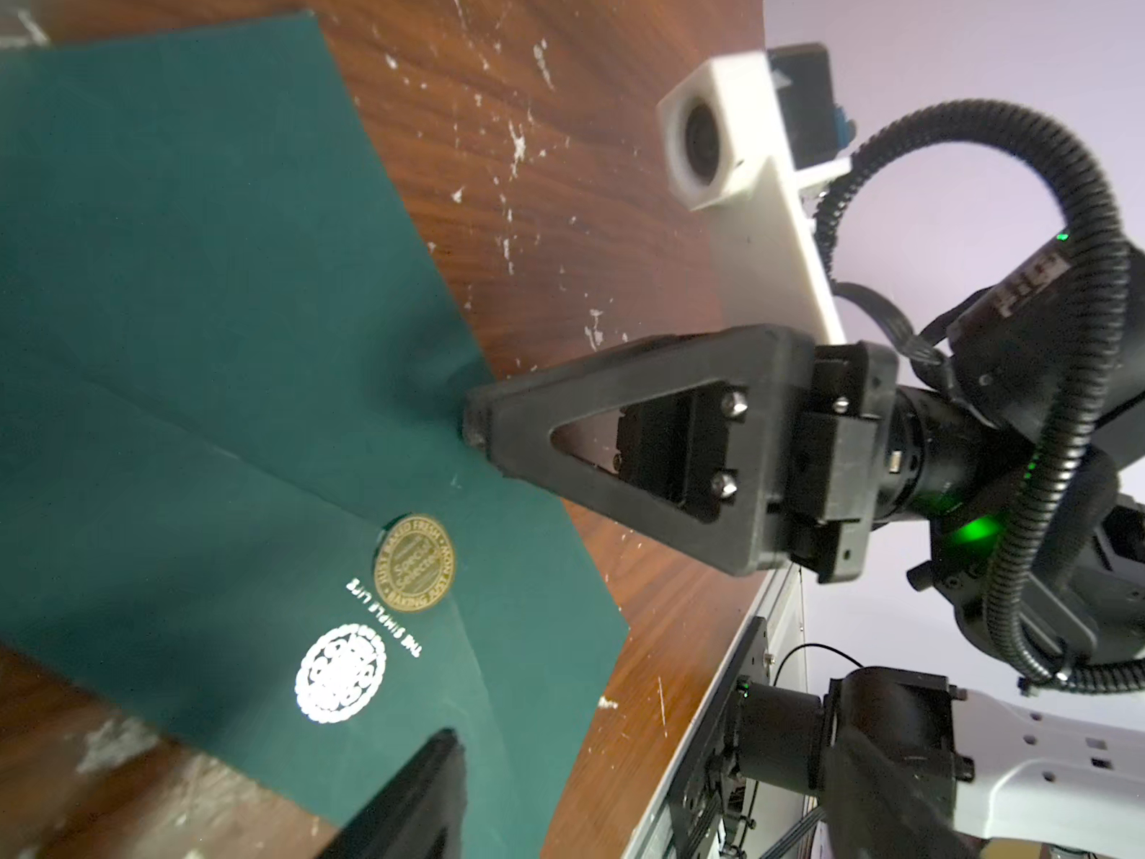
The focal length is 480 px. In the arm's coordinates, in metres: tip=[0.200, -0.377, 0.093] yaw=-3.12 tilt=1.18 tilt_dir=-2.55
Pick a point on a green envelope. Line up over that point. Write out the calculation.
Green envelope: pixel (215, 358)
Going straight down, the gripper lands at: (393, 679)
Offset right in the image ≈ -0.041 m
Offset up in the image ≈ 0.070 m
Image right, in the arm's axes = (cos(yaw), sin(yaw)) = (cos(-3.12), sin(-3.12)) = (-1.000, -0.022)
Image up, in the arm's axes = (-sin(yaw), cos(yaw)) = (0.022, -1.000)
Move = offset right * image right + offset up * image up = -0.041 * (-1.000, -0.022) + 0.070 * (0.022, -1.000) = (0.043, -0.069) m
Goal = tip + move = (0.200, -0.377) + (0.043, -0.069) = (0.243, -0.446) m
Distance to move = sqrt(0.043^2 + (-0.069)^2) = 0.081 m
Already lined up (within 0.02 m)? 0.081 >= 0.02, so no
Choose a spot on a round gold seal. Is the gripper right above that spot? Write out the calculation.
Round gold seal: pixel (412, 575)
Going straight down, the gripper lands at: (393, 679)
Offset right in the image ≈ 0.005 m
Offset up in the image ≈ 0.025 m
Image right, in the arm's axes = (cos(yaw), sin(yaw)) = (cos(-3.12), sin(-3.12)) = (-1.000, -0.022)
Image up, in the arm's axes = (-sin(yaw), cos(yaw)) = (0.022, -1.000)
Move = offset right * image right + offset up * image up = 0.005 * (-1.000, -0.022) + 0.025 * (0.022, -1.000) = (-0.004, -0.025) m
Goal = tip + move = (0.200, -0.377) + (-0.004, -0.025) = (0.196, -0.402) m
Distance to move = sqrt((-0.004)^2 + (-0.025)^2) = 0.025 m
Lined up (within 0.02 m)? 0.025 >= 0.02, so no
